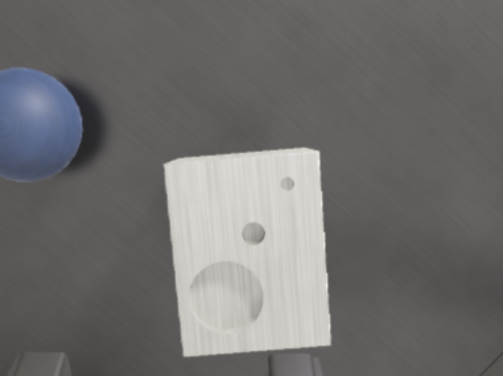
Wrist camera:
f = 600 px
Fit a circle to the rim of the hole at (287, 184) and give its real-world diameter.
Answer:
6 millimeters.
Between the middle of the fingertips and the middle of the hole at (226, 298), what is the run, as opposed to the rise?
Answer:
23 millimeters.
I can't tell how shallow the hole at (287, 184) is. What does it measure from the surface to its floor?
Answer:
3 millimeters.
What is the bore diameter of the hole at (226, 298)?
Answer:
35 millimeters.
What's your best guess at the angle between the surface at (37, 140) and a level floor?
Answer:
35 degrees.
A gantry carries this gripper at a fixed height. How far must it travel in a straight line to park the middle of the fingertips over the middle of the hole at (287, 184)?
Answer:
46 millimeters.
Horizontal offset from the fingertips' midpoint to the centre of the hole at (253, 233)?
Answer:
20 millimeters.
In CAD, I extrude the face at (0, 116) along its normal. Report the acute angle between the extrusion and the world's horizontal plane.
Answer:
82 degrees.
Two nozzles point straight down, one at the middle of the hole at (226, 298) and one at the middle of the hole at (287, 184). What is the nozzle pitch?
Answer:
60 millimeters.
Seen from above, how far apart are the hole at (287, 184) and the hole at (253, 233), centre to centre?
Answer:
27 millimeters.
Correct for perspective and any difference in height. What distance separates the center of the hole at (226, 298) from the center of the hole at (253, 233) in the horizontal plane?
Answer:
33 millimeters.
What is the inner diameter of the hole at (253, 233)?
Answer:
11 millimeters.
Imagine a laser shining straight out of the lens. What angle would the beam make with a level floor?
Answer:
85 degrees.
